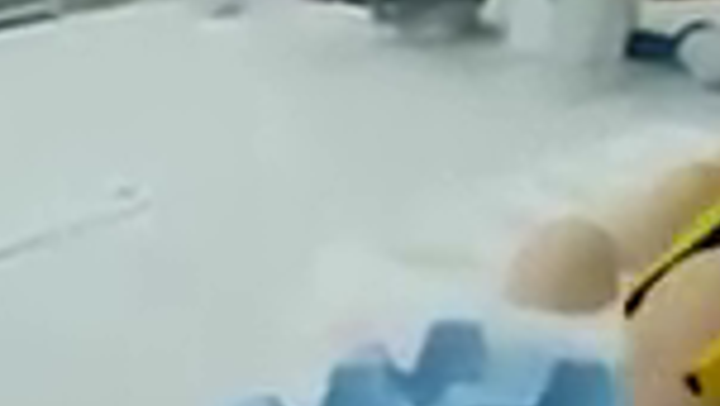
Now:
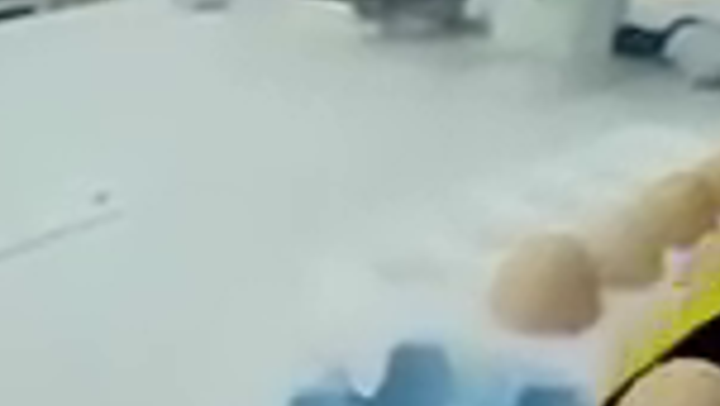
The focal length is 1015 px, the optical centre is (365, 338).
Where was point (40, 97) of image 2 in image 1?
[65, 97]
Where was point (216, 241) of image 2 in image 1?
[244, 231]
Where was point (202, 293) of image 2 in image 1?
[232, 280]
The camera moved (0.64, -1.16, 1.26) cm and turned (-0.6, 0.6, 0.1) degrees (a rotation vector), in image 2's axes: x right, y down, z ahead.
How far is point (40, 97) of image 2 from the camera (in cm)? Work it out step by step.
Match in image 1: (65, 97)
Lens distortion: too large to triangulate
Depth by eye ~ 74.6 cm
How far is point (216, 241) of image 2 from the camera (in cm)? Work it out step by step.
Match in image 1: (244, 231)
Lens distortion: small
With the camera's turn undone = (244, 231) rotated by (0.6, -0.6, -0.1) degrees = (233, 220)
Parallax in y = 220 - 241 = -21 px
Pixels from centre = 220 - 338 = -118 px
Depth = (focal length * move down - pixels from centre * move ahead) / parallax = (1015 * (-1.16) - (-118) * 1.26) / (-21) = (-1177.4 - (-148.68)) / (-21) = -1028.72 / (-21) = 49.0 cm
